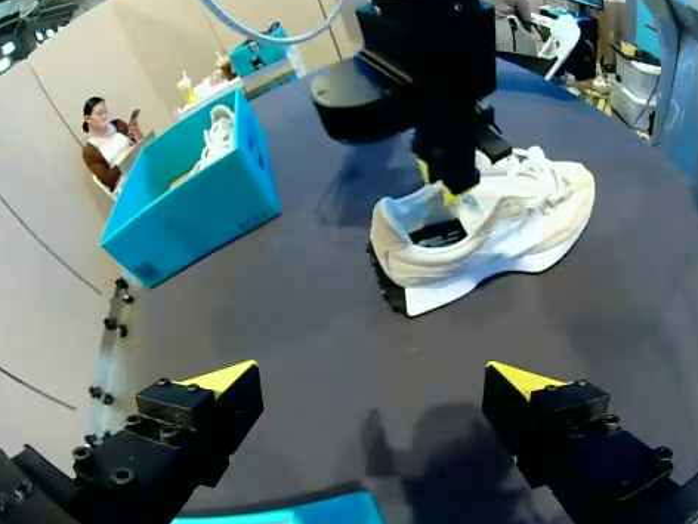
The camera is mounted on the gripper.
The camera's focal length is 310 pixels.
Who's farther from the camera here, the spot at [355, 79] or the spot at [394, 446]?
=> spot at [394, 446]
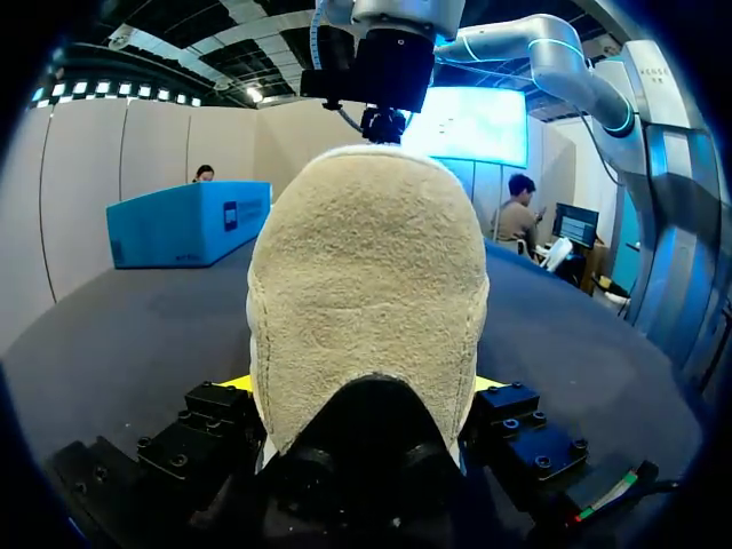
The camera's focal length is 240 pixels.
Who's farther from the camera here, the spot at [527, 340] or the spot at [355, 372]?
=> spot at [527, 340]
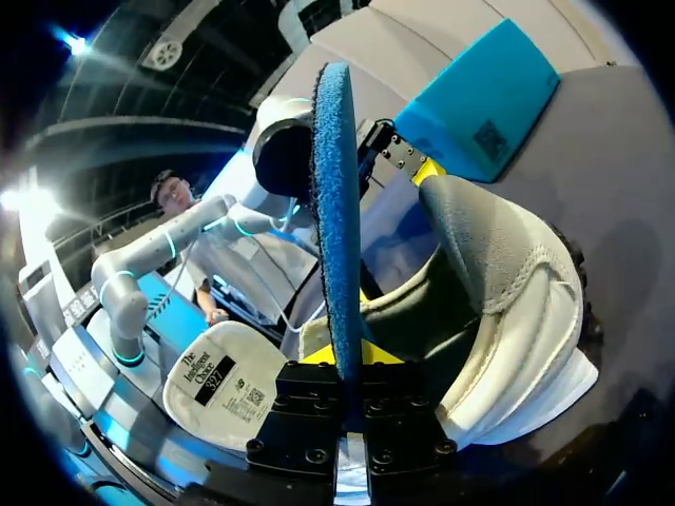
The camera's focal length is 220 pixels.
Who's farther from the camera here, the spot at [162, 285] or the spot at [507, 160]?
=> spot at [162, 285]
